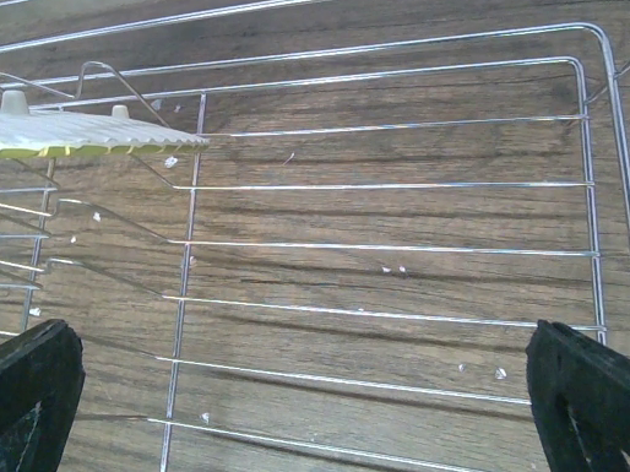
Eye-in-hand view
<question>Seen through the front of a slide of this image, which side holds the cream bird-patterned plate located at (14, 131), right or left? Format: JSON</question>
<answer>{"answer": "left"}</answer>
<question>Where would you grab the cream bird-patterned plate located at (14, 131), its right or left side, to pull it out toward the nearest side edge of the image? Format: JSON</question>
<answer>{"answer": "left"}</answer>
